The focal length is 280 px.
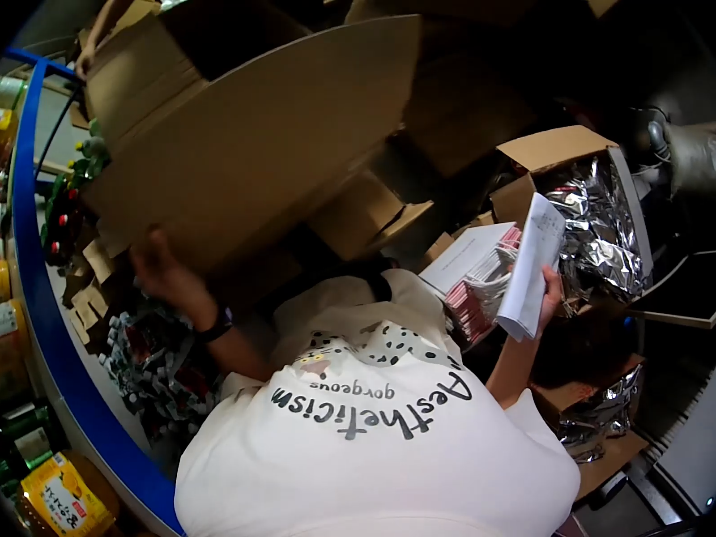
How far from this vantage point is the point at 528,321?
11.84 inches

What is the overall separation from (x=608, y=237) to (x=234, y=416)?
795 mm

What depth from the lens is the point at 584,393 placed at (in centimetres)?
48.6

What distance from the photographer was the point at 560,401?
522 mm

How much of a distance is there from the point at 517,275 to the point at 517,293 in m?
0.026

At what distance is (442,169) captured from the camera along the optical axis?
108.4 centimetres

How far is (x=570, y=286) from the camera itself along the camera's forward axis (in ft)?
1.517

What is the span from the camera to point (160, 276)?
24.7cm

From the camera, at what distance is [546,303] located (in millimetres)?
335

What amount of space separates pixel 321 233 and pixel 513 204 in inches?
18.22

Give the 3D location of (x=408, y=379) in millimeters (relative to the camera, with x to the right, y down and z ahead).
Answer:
(51, 111, 258)

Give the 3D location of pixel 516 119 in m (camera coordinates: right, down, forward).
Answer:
(0.756, -0.721, 1.009)

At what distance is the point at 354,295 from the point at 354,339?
4.76 inches

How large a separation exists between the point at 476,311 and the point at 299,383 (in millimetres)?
382

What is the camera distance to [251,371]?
12.95 inches

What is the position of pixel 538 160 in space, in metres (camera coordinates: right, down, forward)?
(0.384, -0.233, 0.458)

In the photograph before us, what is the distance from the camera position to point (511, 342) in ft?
1.198
